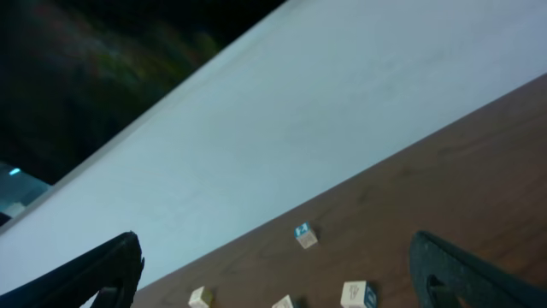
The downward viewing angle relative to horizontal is 16°.
